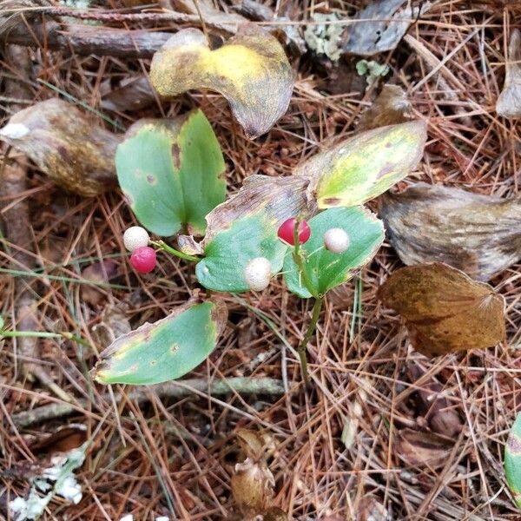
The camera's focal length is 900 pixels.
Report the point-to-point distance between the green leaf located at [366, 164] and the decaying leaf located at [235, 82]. 5.9 centimetres
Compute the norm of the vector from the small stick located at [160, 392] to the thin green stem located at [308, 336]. 8.0 centimetres
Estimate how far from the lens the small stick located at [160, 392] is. 37.6 centimetres
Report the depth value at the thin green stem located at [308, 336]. 33.1 centimetres
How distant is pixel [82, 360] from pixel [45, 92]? 12.1 centimetres
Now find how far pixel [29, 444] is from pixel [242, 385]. 9.3 centimetres
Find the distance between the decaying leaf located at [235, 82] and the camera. 34.3 centimetres
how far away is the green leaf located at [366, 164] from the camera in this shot 34.3 centimetres
